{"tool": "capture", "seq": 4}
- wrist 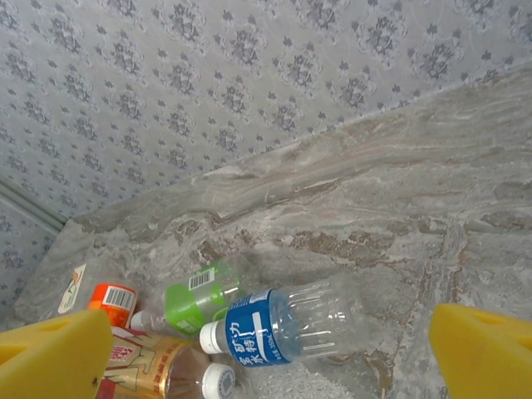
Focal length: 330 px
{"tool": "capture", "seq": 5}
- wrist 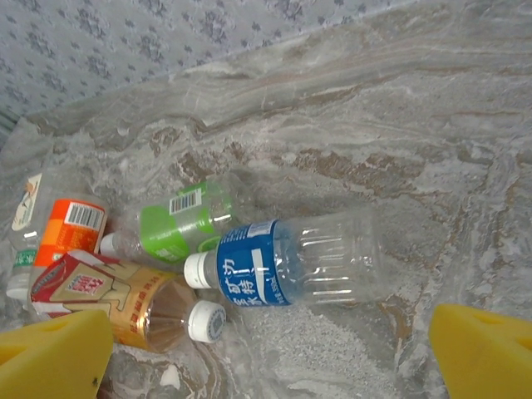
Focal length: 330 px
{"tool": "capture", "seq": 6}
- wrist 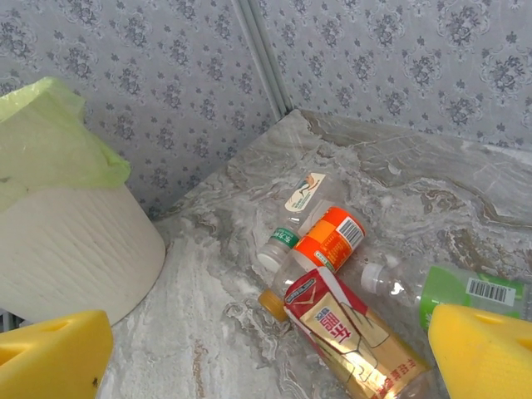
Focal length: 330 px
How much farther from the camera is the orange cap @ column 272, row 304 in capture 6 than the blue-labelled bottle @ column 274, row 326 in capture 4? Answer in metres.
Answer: 0.089
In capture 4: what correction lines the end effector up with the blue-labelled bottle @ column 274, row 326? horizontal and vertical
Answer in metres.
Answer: 0.006 to the right, 0.144 down
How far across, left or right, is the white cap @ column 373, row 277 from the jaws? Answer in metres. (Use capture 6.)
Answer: 0.110 to the right
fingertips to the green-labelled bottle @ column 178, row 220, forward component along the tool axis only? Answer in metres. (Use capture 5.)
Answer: 0.179
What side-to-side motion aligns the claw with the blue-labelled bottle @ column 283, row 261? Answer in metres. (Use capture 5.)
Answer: 0.010 to the right
